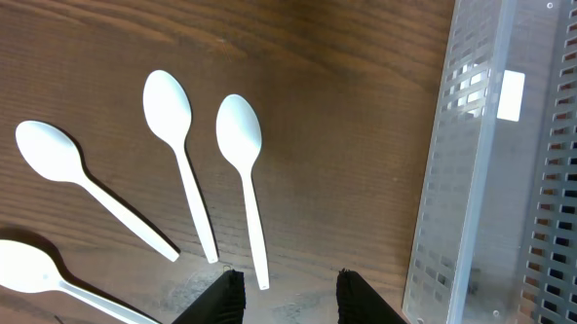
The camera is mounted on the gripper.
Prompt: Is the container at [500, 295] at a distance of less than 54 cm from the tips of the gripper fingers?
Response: Yes

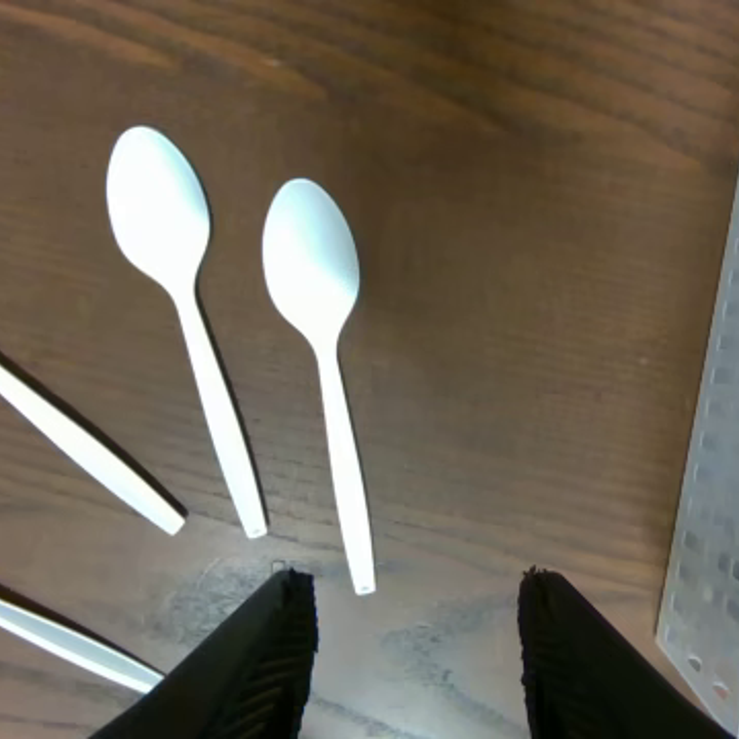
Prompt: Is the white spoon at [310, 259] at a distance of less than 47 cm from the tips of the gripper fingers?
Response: Yes

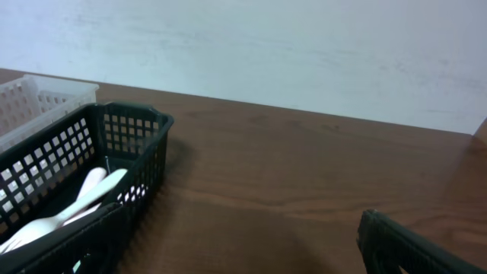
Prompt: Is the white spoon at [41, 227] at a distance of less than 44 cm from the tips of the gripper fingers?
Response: Yes

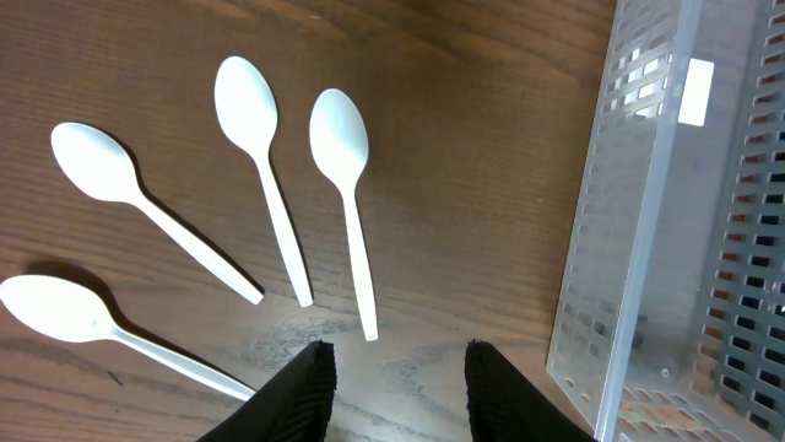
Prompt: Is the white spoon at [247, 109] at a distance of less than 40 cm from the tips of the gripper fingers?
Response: Yes

